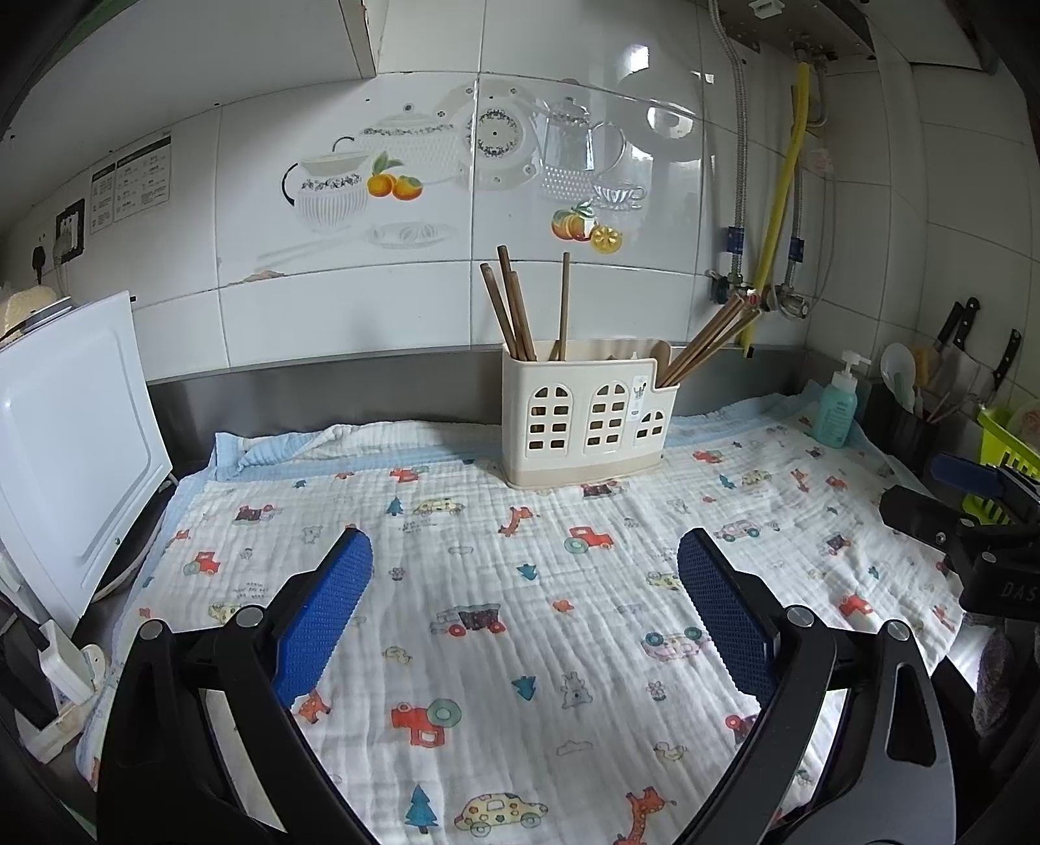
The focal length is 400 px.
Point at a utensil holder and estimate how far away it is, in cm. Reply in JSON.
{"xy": [586, 418], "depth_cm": 39.7}
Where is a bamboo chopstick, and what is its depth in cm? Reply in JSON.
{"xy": [485, 268], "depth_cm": 30.3}
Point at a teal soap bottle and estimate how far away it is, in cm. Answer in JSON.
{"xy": [836, 415], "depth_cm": 50.4}
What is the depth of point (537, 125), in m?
0.393
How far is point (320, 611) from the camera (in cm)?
7.8
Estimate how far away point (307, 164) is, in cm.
34.3
